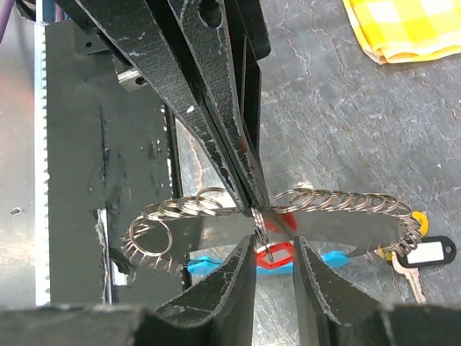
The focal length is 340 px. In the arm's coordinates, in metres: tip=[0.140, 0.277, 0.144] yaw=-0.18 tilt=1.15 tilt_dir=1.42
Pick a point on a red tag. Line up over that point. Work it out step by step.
Red tag: at (277, 253)
Where the gripper would land: (280, 254)
Offset right in the image ~ -0.002 m
Offset up in the image ~ 0.002 m
Image right, in the arm's axes = (cos(yaw), sin(yaw)) = (cos(-0.18), sin(-0.18)) = (0.984, -0.179)
Image up, in the arm's axes = (-sin(yaw), cos(yaw)) = (0.179, 0.984)
Move = offset right * image right + offset up * image up = -0.002 * (0.984, -0.179) + 0.002 * (0.179, 0.984) = (-0.002, 0.002) m
Goal = tip + move = (0.140, 0.277) + (-0.002, 0.002) = (0.138, 0.279) m
Distance to move = sqrt((-0.002)**2 + 0.002**2) = 0.003 m
Already lined up (within 0.02 m)? 0.003 < 0.02, so yes
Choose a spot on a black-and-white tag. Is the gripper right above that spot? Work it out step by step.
Black-and-white tag: at (428, 251)
Where the gripper would land: (280, 254)
Offset right in the image ~ 0.108 m
Offset up in the image ~ 0.011 m
Image right, in the arm's axes = (cos(yaw), sin(yaw)) = (cos(-0.18), sin(-0.18)) = (0.984, -0.179)
Image up, in the arm's axes = (-sin(yaw), cos(yaw)) = (0.179, 0.984)
Move = offset right * image right + offset up * image up = 0.108 * (0.984, -0.179) + 0.011 * (0.179, 0.984) = (0.108, -0.009) m
Goal = tip + move = (0.140, 0.277) + (0.108, -0.009) = (0.248, 0.268) m
Distance to move = sqrt(0.108**2 + (-0.009)**2) = 0.108 m
Lined up (within 0.02 m)? 0.108 >= 0.02, so no
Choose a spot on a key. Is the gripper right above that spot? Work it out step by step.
Key: at (406, 273)
Where the gripper would land: (280, 254)
Offset right in the image ~ 0.088 m
Offset up in the image ~ -0.004 m
Image right, in the arm's axes = (cos(yaw), sin(yaw)) = (cos(-0.18), sin(-0.18)) = (0.984, -0.179)
Image up, in the arm's axes = (-sin(yaw), cos(yaw)) = (0.179, 0.984)
Move = offset right * image right + offset up * image up = 0.088 * (0.984, -0.179) + (-0.004) * (0.179, 0.984) = (0.086, -0.020) m
Goal = tip + move = (0.140, 0.277) + (0.086, -0.020) = (0.226, 0.257) m
Distance to move = sqrt(0.086**2 + (-0.020)**2) = 0.088 m
Lined up (within 0.02 m)? 0.088 >= 0.02, so no
